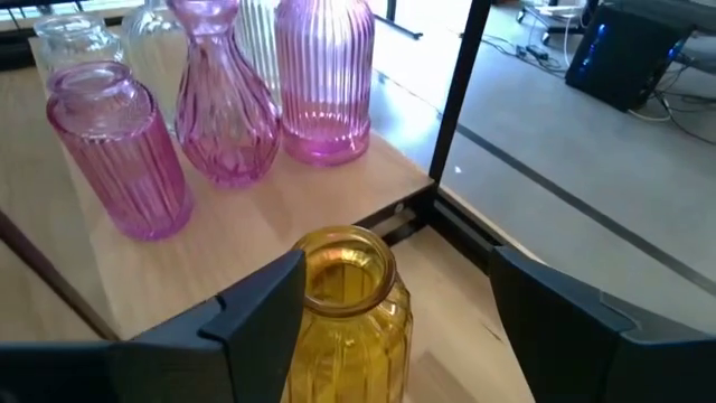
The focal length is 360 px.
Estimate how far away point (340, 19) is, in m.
0.198
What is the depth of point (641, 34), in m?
2.105
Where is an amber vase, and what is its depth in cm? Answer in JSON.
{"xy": [349, 365], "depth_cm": 12.1}
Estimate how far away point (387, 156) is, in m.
0.266
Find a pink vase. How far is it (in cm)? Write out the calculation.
Position in the image: (105, 119)
Edges: (83, 172), (163, 122)
Apparent span = sqrt((163 - 83)^2 + (172 - 122)^2) = 94 px
Real span: about 4.4 cm
Depth = focal length * real span / apparent span = 360 * 4.4 / 94 = 16.9 cm
